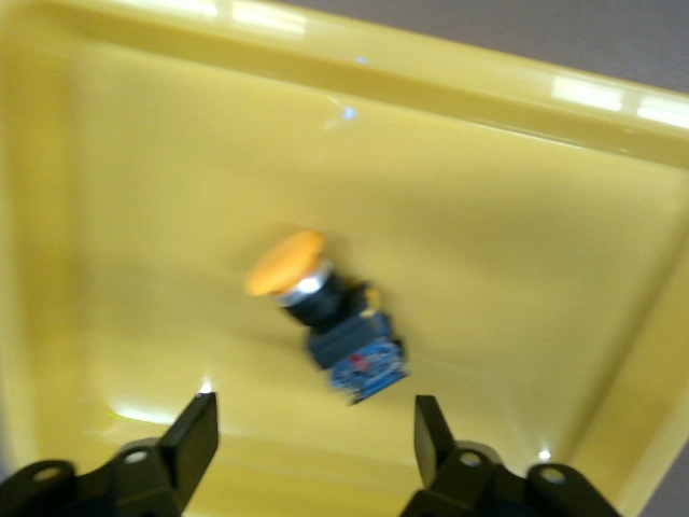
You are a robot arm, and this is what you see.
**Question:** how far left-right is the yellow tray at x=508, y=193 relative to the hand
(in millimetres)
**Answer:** 85 mm right

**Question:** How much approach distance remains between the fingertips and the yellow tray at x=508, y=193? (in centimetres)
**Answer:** 3.5 cm

